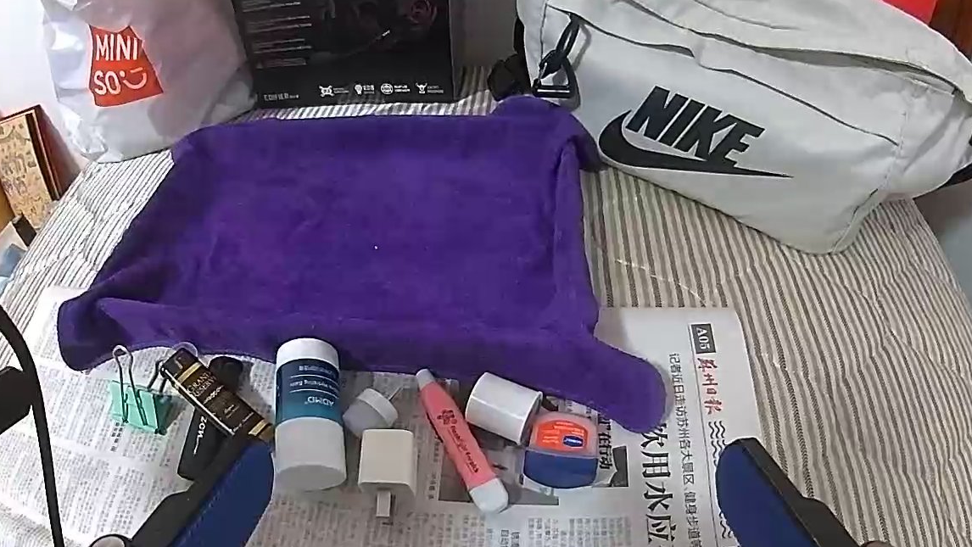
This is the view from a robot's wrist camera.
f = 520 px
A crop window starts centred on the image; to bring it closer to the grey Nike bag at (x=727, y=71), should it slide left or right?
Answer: Right.
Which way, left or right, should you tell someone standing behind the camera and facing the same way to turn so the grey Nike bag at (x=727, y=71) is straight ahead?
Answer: Right.
